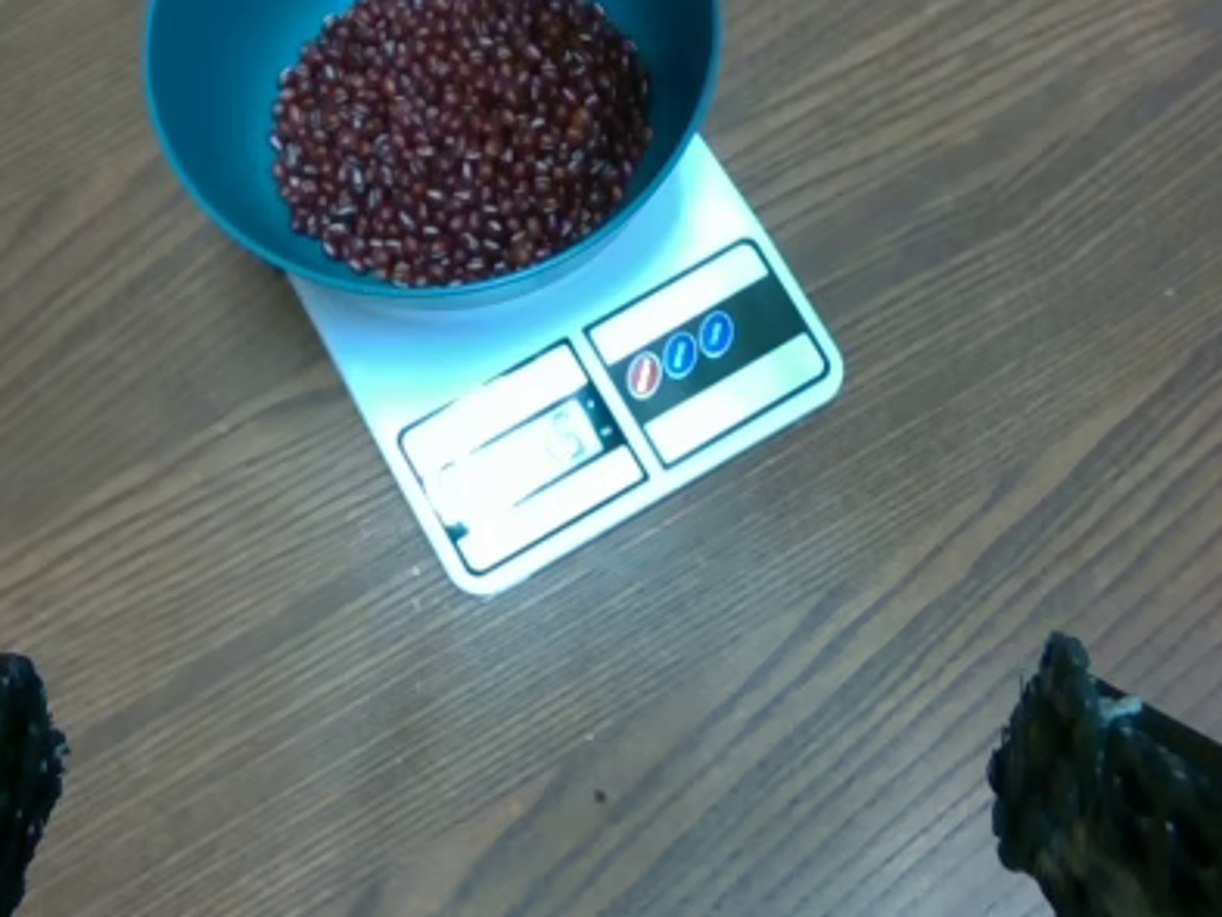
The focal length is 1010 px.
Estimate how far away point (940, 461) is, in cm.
34.9
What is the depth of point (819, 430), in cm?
35.4
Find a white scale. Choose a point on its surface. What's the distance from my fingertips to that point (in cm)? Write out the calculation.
Where the fingertips would meet: pixel (539, 718), depth ≈ 9.5 cm
White scale: pixel (555, 402), depth ≈ 34.3 cm
Ahead = object depth - fingertip depth = 34.3 - 9.5 = 24.8 cm
Right of the fingertips ≈ 0.3 cm
Down from the fingertips ≈ -2.0 cm
Straight-line distance = sqrt(ahead^2 + right^2 + down^2) = sqrt(24.8^2 + 0.3^2 + (-2.0)^2) = 24.9 cm
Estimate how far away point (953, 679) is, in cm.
33.0
